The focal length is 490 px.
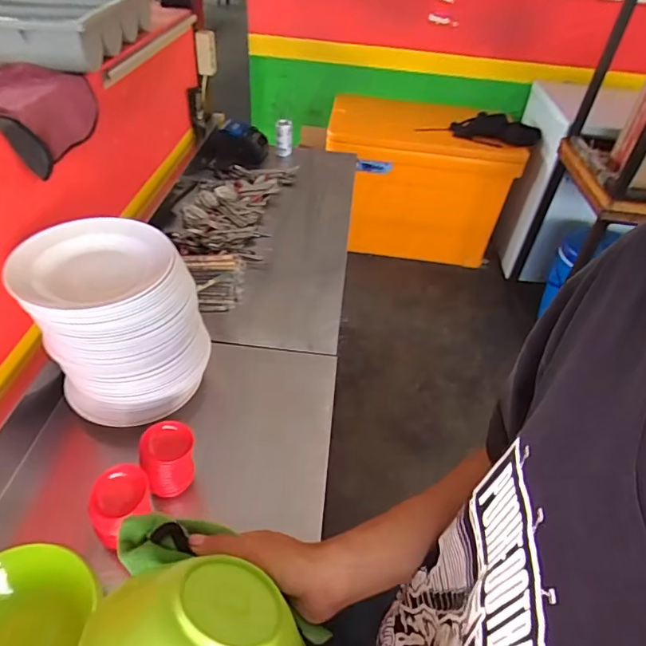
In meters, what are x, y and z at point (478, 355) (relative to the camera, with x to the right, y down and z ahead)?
(0.721, 0.149, 2.254)

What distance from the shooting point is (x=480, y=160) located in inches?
97.57

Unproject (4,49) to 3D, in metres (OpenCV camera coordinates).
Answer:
(-0.554, -0.476, 0.847)

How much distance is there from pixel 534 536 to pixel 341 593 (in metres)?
0.200

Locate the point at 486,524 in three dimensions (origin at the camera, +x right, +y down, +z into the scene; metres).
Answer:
(0.114, 0.141, 0.340)

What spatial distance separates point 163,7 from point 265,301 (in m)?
0.863

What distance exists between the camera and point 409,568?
1.380 feet

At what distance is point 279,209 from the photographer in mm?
1499

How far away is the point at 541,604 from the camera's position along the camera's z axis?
24.6 cm

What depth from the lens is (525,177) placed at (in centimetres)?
258.0

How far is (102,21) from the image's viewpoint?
0.891 meters

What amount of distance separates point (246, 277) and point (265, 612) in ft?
2.861

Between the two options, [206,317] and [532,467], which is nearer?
[532,467]

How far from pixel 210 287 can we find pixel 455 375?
4.671ft

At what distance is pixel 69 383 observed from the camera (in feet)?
2.462

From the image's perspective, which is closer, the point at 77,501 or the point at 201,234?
the point at 77,501

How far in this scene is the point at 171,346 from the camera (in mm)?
735

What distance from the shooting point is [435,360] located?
2.250m

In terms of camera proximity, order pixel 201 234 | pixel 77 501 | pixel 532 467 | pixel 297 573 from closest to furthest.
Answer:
pixel 532 467
pixel 297 573
pixel 77 501
pixel 201 234

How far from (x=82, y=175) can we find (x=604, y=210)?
1.784 metres

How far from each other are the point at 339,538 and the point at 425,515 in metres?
0.080

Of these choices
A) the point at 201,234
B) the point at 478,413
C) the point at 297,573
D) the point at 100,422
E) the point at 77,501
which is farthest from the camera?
the point at 478,413

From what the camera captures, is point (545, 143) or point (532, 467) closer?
point (532, 467)
